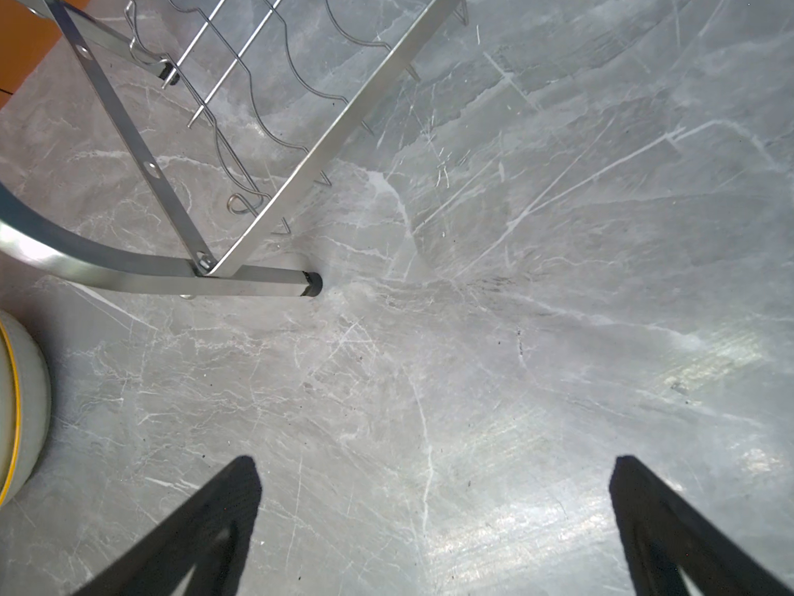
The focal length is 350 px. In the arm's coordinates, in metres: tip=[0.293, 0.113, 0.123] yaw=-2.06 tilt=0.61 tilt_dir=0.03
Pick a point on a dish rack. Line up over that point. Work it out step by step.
Dish rack: pixel (83, 261)
Spot straight below the gripper: (507, 384)
Offset right in the image ≈ -0.136 m
Offset up in the image ≈ 0.057 m
Image right, in the arm's axes = (cos(yaw), sin(yaw)) = (cos(-2.06), sin(-2.06)) = (-0.470, -0.883)
Image up, in the arm's axes = (-sin(yaw), cos(yaw)) = (0.883, -0.470)
Move = offset right · image right + offset up · image up = -0.136 · (-0.470, -0.883) + 0.057 · (0.883, -0.470) = (0.114, 0.093) m
Goal = tip + move = (0.293, 0.113) + (0.114, 0.093) = (0.407, 0.206) m
Length of the move = √(0.114² + 0.093²) = 0.147 m
Lined up before the move (within 0.02 m)? 0.147 ≥ 0.02, so no
